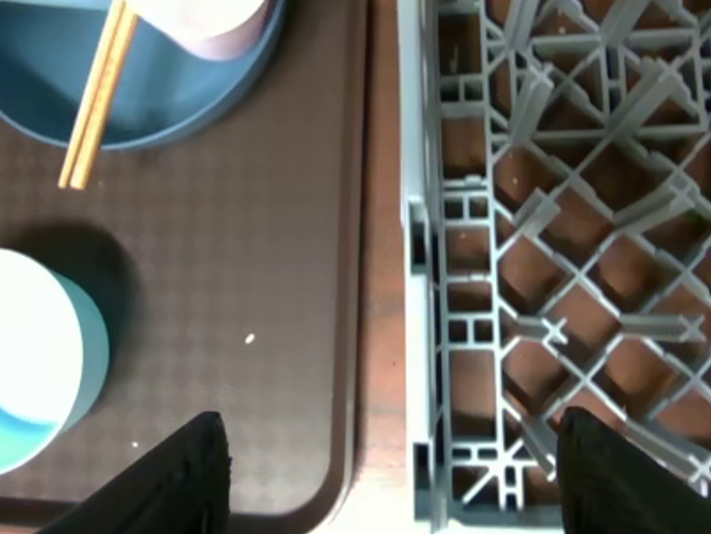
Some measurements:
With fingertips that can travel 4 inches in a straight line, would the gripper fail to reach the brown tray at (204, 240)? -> yes
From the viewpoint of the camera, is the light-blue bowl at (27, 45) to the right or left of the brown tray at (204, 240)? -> left
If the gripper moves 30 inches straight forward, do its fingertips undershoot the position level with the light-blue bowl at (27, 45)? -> no
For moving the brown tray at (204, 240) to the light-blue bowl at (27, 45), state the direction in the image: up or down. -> up
